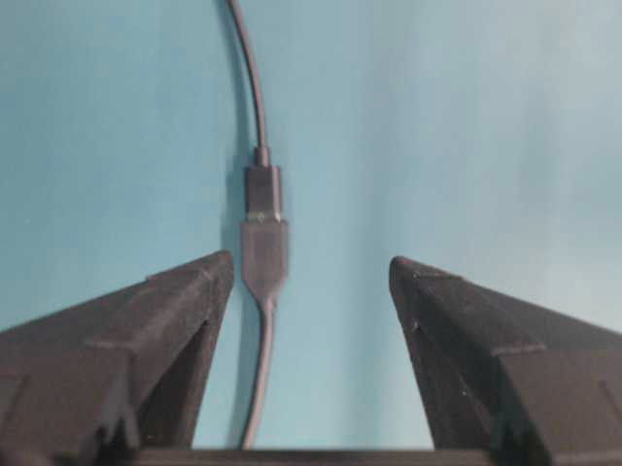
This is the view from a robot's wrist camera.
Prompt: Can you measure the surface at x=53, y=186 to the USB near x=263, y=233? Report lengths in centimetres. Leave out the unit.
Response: 8.9

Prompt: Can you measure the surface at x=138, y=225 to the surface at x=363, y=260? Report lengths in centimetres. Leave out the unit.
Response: 10.1

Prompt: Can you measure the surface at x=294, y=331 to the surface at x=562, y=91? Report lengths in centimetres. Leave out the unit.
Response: 16.6

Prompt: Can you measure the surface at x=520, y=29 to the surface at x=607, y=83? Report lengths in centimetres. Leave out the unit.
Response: 5.1

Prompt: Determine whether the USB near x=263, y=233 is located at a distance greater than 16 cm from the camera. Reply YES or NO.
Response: YES

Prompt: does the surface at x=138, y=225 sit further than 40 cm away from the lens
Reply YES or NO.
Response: NO

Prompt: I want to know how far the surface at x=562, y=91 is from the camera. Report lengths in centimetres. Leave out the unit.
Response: 28.5

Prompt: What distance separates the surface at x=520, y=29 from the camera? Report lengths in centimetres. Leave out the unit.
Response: 27.7

